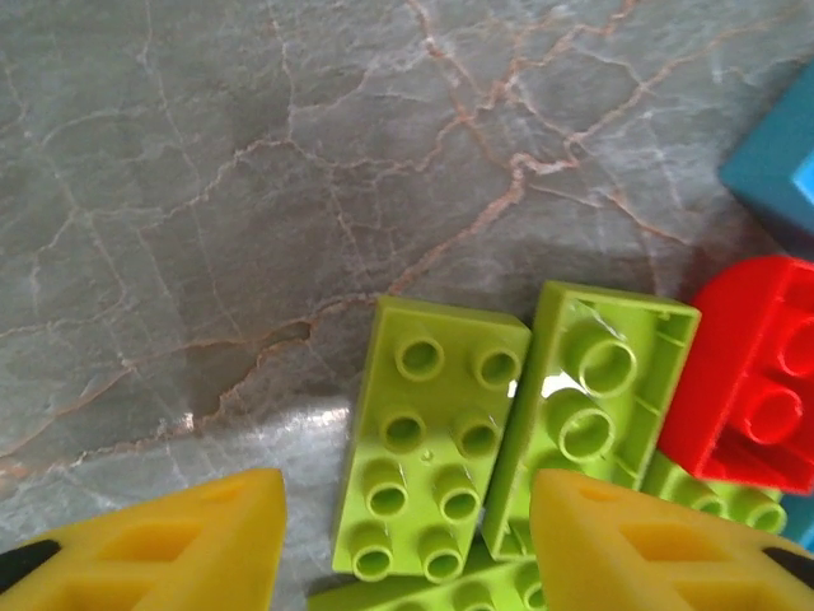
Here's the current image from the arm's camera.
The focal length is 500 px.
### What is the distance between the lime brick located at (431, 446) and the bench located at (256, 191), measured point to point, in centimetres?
6.3

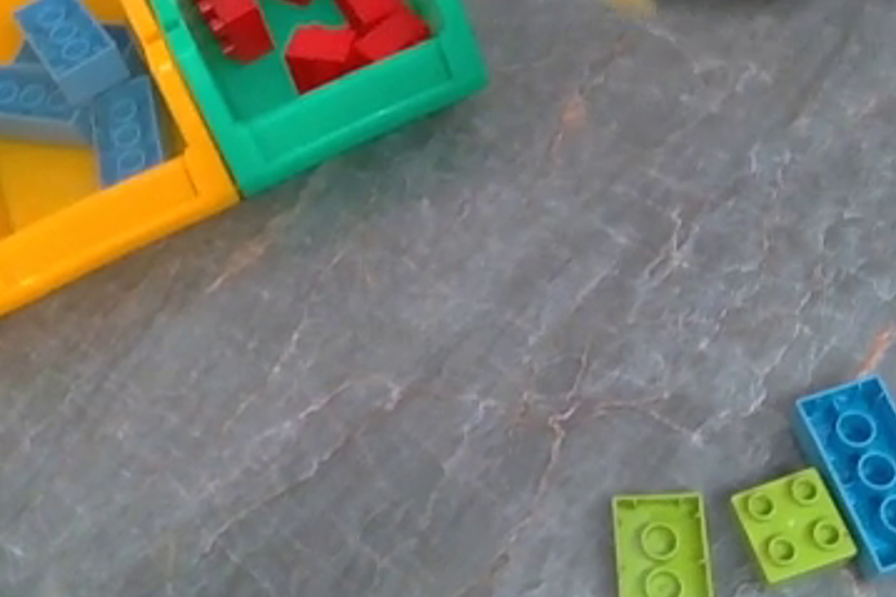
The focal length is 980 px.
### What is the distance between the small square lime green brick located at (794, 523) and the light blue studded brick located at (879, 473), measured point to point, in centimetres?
3.7

